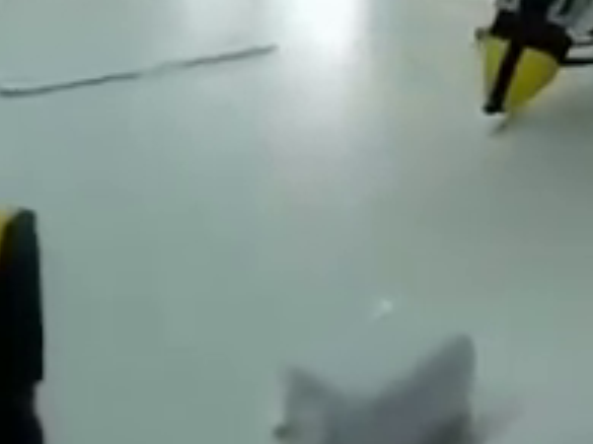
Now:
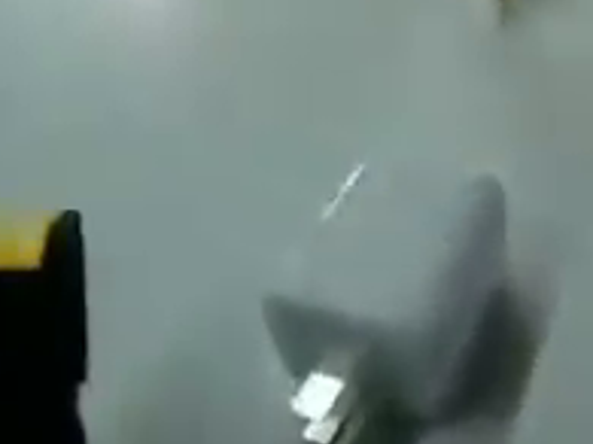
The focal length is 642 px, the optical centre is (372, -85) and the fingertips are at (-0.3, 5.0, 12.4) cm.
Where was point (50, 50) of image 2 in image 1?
[206, 172]
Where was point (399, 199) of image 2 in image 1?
[395, 330]
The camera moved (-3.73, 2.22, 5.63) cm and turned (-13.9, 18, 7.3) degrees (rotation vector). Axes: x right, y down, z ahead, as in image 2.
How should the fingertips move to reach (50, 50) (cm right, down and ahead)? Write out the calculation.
In image 1: (206, 172)
Lens distortion: too large to triangulate
Depth by eye ≈ 27.5 cm
Right of the camera ≈ -15.4 cm
Down from the camera ≈ 6.4 cm
From the fingertips = (right, down, depth) - fingertips = (-15.4, 6.4, 27.5) - (-0.3, 5.0, 12.4) = (-15.1, 1.4, 15.1) cm
Between the fingers? no
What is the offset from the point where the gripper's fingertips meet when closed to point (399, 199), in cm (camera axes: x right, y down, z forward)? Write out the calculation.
In image 1: (395, 330)
Lens distortion: too large to triangulate
Depth by eye ≈ 11.4 cm
Right of the camera ≈ 0.5 cm
Down from the camera ≈ 5.4 cm
From the fingertips = (right, down, depth) - fingertips = (0.5, 5.4, 11.4) - (-0.3, 5.0, 12.4) = (0.8, 0.4, -1.0) cm
Between the fingers? yes
